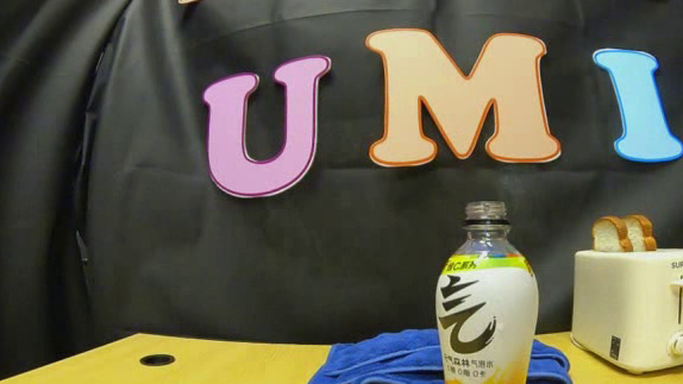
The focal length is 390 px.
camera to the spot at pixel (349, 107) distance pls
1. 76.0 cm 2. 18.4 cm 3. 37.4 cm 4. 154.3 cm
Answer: 1
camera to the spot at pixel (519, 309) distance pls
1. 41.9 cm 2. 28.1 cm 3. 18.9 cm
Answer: 3
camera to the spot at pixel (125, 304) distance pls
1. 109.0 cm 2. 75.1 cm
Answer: 2
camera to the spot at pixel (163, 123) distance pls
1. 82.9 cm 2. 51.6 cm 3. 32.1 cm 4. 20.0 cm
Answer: 1
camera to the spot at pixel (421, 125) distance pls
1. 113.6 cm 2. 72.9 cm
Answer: 2
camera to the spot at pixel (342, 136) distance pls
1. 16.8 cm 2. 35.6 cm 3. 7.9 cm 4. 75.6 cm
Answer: 4
